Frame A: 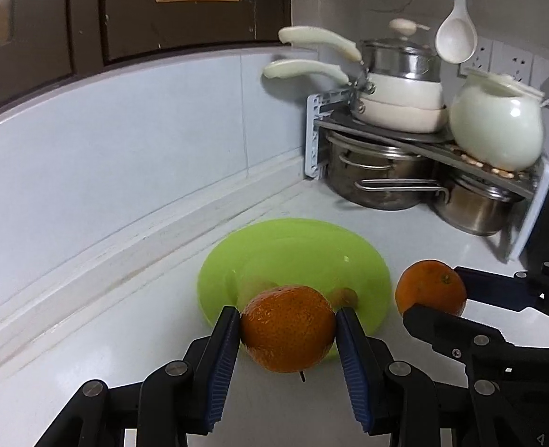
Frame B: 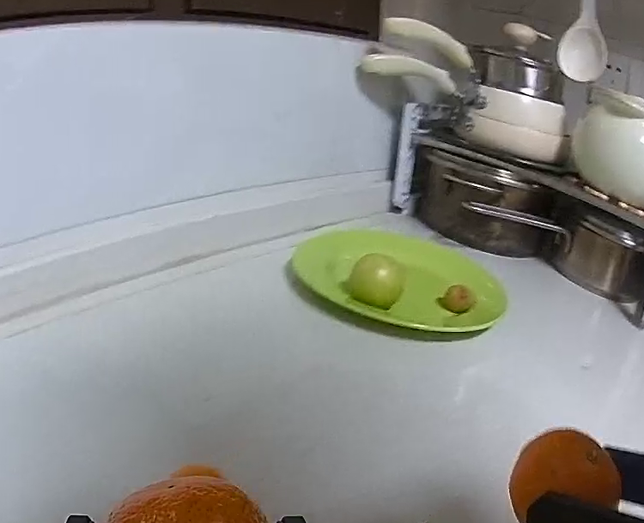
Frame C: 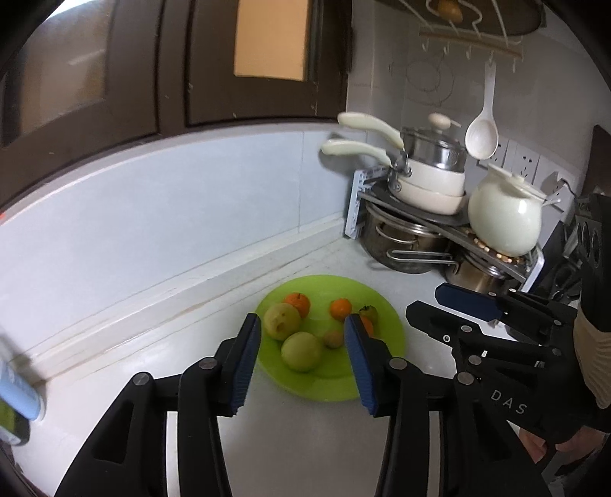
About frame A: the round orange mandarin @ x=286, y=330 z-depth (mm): 102
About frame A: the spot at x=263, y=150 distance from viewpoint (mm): 479
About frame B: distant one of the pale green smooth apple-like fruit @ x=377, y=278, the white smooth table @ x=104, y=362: pale green smooth apple-like fruit
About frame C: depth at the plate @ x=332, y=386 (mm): 253
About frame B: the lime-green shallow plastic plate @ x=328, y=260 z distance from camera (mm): 555
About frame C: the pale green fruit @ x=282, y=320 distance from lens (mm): 285
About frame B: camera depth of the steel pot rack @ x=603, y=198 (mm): 587
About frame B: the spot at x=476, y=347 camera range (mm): 459
